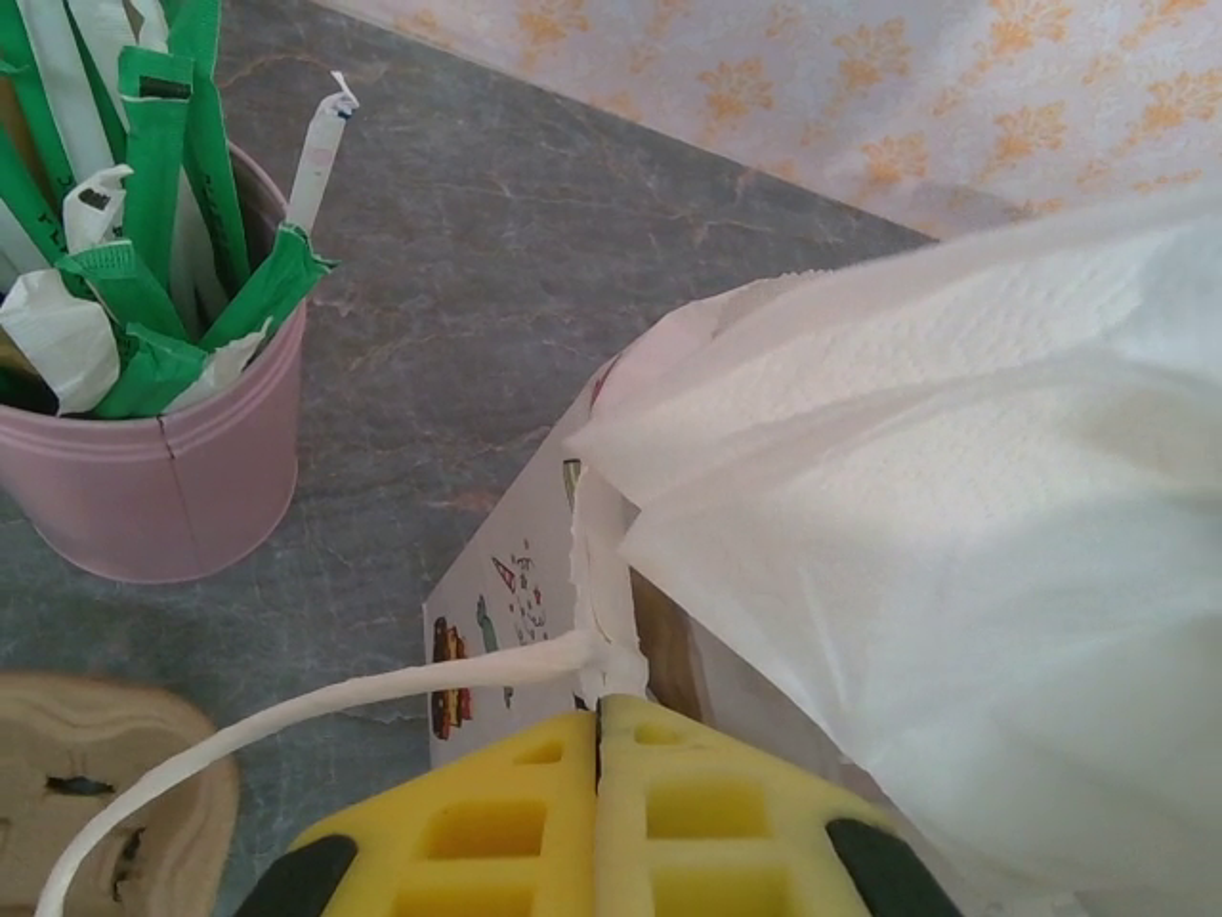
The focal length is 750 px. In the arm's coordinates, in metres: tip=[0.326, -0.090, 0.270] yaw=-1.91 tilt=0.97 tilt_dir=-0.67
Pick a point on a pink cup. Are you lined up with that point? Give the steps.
Pink cup: pixel (167, 497)
Spot straight below the gripper: (353, 795)
Error right in the picture: about -0.078 m
Error up in the picture: about 0.080 m
Picture right, in the arm's axes = (cos(yaw), sin(yaw)) = (cos(-1.91), sin(-1.91)) = (-0.333, -0.943)
Picture up, in the arm's axes = (-sin(yaw), cos(yaw)) = (0.943, -0.333)
Move = error right * picture right + error up * picture up = -0.078 * (-0.333, -0.943) + 0.080 * (0.943, -0.333) = (0.101, 0.047) m
Goal = tip + move = (0.326, -0.090) + (0.101, 0.047) = (0.427, -0.043) m
Length of the move = sqrt(0.101^2 + 0.047^2) = 0.111 m
Lined up (within 0.02 m)? 0.111 >= 0.02, so no
